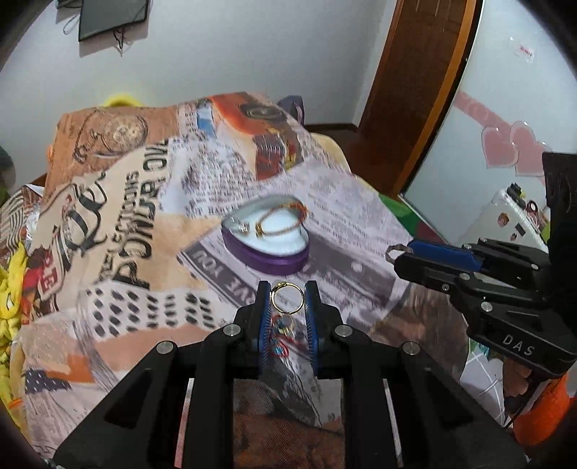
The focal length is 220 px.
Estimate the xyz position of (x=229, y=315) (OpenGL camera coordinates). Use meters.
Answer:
(-0.056, -0.077, -0.191)

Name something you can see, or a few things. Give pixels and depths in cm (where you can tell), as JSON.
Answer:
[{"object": "thin gold ring", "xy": [287, 298]}, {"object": "purple heart-shaped jewelry box", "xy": [266, 242], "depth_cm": 22.7}, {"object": "blanket", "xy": [144, 289], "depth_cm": 17.1}, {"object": "wooden door", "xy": [422, 90], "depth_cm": 128.0}, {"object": "gold bracelet", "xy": [284, 220]}]

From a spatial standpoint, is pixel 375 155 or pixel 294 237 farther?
pixel 375 155

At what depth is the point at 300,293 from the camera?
213 mm

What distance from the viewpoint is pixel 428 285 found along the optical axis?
11.0cm

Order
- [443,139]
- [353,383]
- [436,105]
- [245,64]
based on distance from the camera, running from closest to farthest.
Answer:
[353,383], [436,105], [443,139], [245,64]

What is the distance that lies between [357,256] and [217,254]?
164mm

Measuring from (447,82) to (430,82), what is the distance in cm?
76.2

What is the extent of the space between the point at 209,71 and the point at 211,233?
4.255 ft

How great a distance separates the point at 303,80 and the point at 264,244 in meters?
1.683

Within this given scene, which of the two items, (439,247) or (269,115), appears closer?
(439,247)

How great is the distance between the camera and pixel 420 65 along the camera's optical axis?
3.846ft

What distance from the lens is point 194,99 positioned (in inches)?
43.85

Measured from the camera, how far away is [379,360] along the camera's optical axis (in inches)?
2.44

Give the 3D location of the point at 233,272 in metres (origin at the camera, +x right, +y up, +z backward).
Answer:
(-0.060, -0.042, -0.229)

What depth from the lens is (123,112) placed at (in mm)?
425

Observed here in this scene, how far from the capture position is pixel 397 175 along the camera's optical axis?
1.663 metres

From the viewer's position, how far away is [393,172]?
167.3cm
